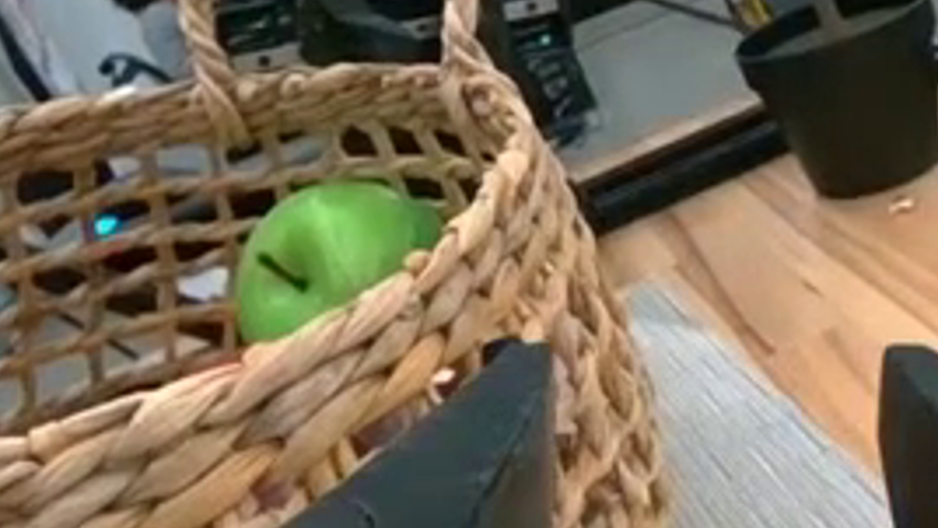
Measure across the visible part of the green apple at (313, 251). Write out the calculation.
True size ≈ 6.9 cm
Edge pixels: (236, 298), (407, 196)
Size in pixels = √((407 - 236)² + (298 - 196)²) = 199 px
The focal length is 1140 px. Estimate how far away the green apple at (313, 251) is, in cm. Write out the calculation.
Distance = focal length · true size / size in pixels = 1140 · 6.9 / 199 = 39.5 cm
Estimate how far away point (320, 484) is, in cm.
20.5
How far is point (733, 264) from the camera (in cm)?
64.0
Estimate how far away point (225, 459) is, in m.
0.196
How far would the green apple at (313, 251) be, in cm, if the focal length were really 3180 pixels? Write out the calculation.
Distance = focal length · true size / size in pixels = 3180 · 6.9 / 199 = 110.3 cm
